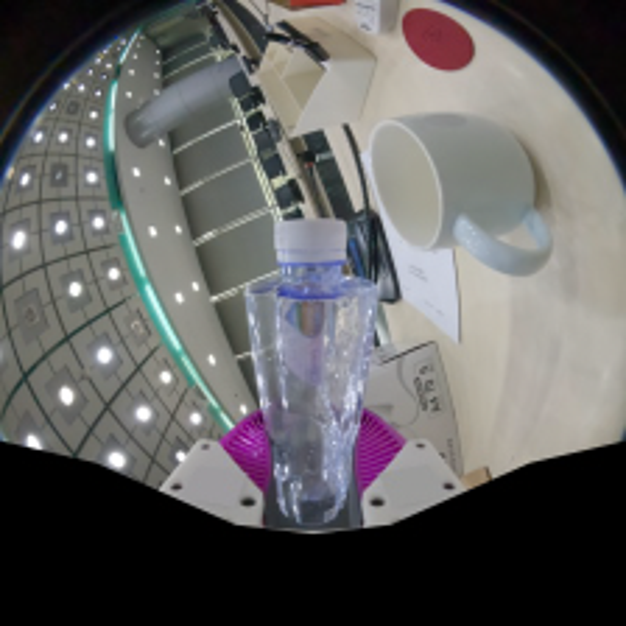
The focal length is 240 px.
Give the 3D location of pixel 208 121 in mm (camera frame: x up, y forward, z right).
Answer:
(4600, 4056, -2574)

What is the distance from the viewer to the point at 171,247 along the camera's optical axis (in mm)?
3674

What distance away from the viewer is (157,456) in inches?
72.09

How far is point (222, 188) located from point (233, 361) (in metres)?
3.741

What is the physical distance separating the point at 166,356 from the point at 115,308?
102.7 cm

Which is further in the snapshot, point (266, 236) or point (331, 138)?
point (266, 236)

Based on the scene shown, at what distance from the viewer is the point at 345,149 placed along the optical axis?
1.410 feet

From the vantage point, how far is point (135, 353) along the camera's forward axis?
7.176ft

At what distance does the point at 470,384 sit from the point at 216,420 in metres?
3.989

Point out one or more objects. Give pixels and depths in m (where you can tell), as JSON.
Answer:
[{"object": "white mug", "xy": [448, 191], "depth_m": 0.086}, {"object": "red disc", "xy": [440, 37]}, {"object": "table", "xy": [518, 364], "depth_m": 0.172}]

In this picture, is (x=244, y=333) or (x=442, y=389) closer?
(x=442, y=389)

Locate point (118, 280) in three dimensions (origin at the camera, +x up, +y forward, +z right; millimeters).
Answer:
(367, 2182, -2337)

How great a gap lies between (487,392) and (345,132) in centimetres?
48.7

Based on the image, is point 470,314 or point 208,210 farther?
point 208,210

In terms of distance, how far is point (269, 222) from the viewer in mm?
4691

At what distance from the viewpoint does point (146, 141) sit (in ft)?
8.764

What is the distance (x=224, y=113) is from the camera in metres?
4.041

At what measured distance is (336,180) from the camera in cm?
162.6
